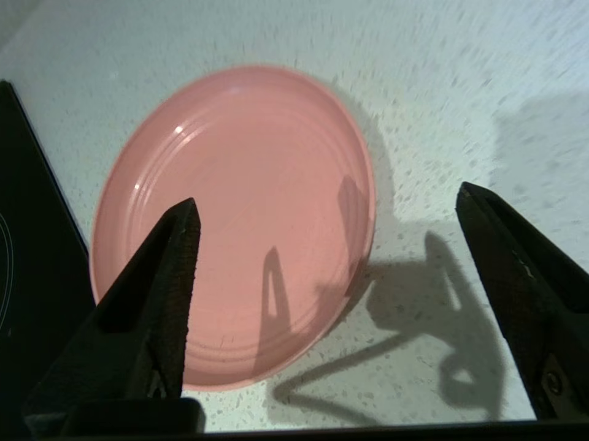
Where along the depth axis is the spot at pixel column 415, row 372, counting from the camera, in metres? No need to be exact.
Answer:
I'd estimate 0.20 metres.
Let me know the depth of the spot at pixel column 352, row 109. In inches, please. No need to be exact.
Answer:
10 inches.
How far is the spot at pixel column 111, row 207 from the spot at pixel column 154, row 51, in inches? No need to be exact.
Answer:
Estimated: 6 inches.
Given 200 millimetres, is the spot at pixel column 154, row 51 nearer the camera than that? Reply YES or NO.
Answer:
NO
